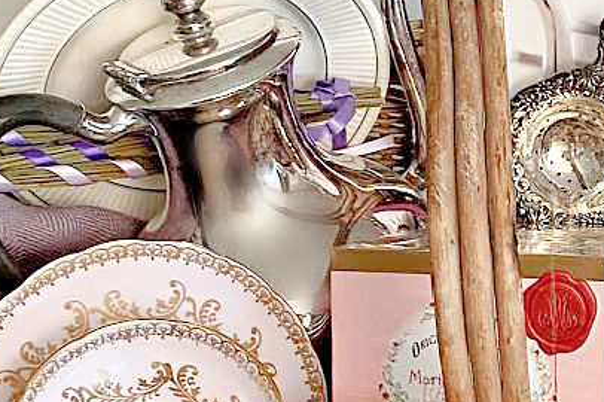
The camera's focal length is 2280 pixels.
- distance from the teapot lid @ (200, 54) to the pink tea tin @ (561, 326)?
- 21.2 cm
